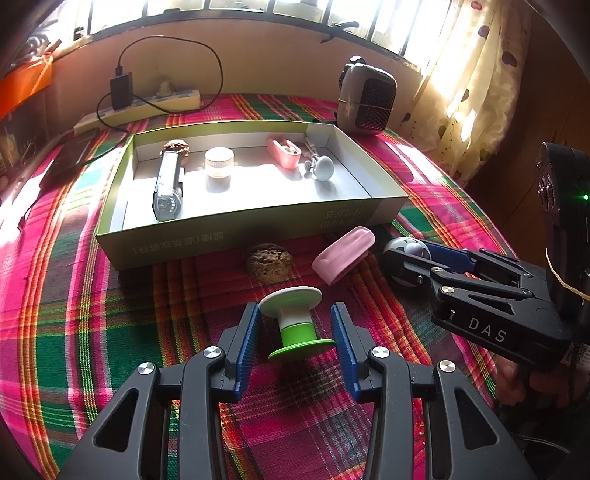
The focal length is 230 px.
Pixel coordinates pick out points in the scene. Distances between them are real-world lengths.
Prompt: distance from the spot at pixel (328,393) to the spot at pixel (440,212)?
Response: 264 mm

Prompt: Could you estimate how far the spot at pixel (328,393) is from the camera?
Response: 106 mm

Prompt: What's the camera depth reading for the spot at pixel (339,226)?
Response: 180 mm

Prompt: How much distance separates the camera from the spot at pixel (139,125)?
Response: 265 mm

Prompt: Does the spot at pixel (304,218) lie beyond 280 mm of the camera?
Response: no

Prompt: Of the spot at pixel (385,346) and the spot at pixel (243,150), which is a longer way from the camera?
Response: the spot at pixel (243,150)

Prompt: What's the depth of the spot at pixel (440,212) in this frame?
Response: 255 mm

